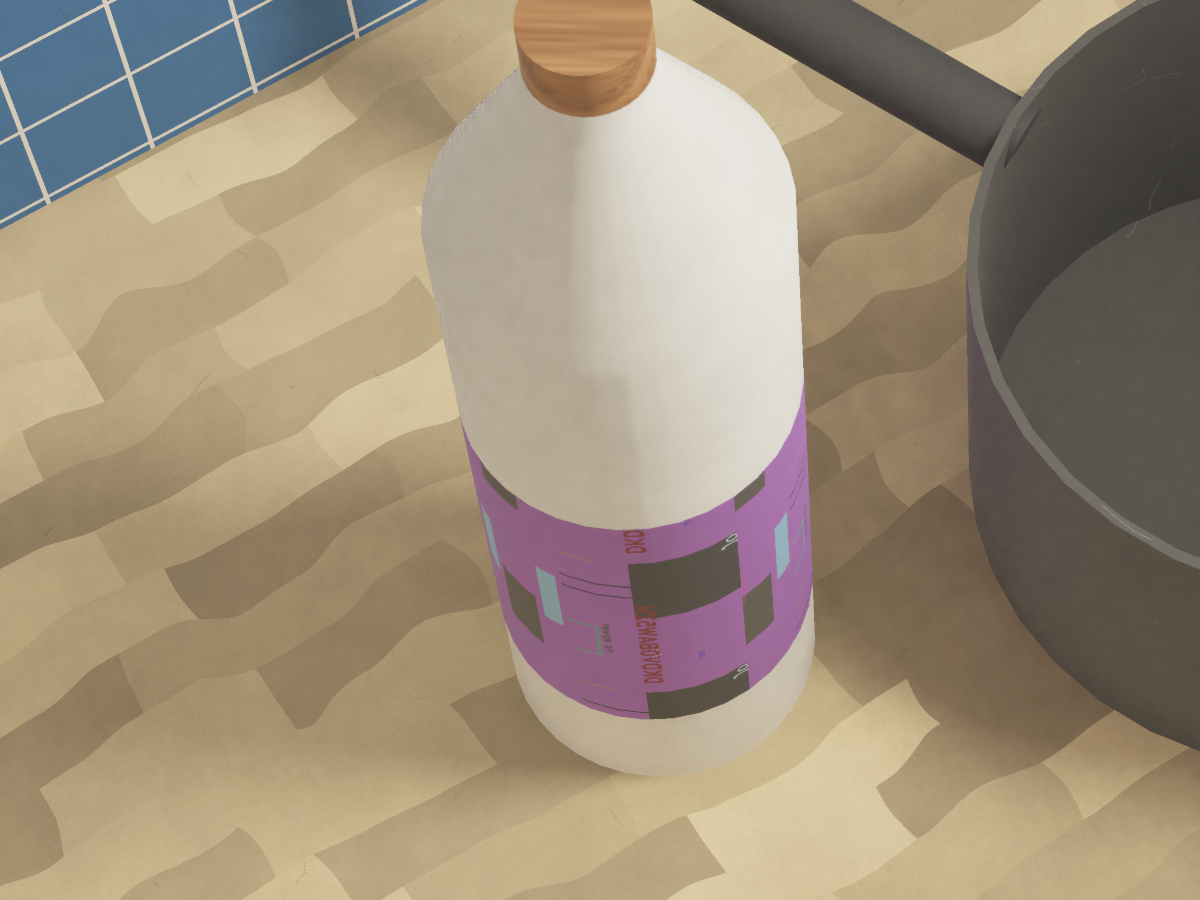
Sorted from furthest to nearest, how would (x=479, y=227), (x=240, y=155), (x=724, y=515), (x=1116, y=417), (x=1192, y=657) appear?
(x=240, y=155) > (x=1116, y=417) > (x=1192, y=657) > (x=724, y=515) > (x=479, y=227)

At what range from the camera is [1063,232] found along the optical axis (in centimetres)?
107.1

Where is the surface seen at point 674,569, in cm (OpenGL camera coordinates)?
(1.9, -3.0, -91.2)

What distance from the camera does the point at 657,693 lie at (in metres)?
0.976

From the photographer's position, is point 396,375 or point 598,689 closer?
point 598,689

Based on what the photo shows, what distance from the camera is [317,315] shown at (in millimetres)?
1107

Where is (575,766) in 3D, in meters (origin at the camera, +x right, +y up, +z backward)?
(-0.007, -0.090, -1.030)

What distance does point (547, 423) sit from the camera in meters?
0.848

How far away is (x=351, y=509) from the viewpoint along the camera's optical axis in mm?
1074

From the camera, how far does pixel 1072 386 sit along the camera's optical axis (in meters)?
1.072

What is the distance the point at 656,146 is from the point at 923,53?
21.7 centimetres

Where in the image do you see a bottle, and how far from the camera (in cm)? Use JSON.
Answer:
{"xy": [631, 388], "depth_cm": 82.8}

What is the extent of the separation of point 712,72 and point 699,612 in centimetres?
25.8

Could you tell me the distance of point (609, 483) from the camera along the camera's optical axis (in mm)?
869

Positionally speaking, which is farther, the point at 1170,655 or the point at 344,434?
the point at 344,434

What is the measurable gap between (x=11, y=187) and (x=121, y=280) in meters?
0.044

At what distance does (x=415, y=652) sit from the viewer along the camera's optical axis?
105.0cm

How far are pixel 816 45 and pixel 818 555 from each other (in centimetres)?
15.5
